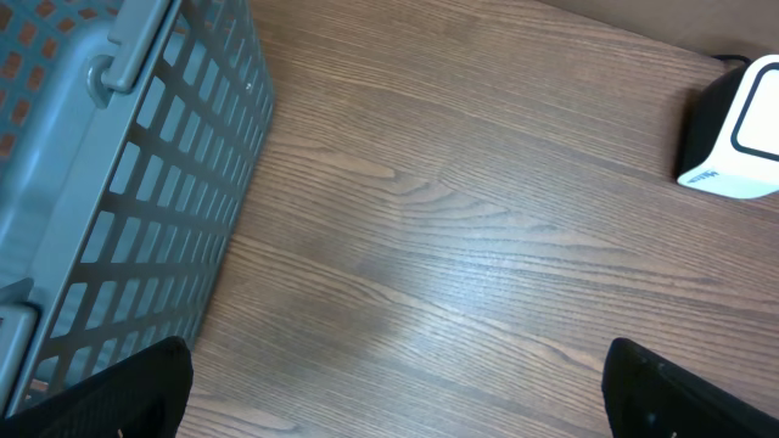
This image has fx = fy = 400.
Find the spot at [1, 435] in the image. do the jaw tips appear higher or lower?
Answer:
higher
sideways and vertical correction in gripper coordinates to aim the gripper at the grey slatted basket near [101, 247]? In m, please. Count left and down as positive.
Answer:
(+0.143, +0.026)
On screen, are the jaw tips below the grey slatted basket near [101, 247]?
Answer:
yes
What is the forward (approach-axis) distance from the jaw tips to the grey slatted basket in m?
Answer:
0.098
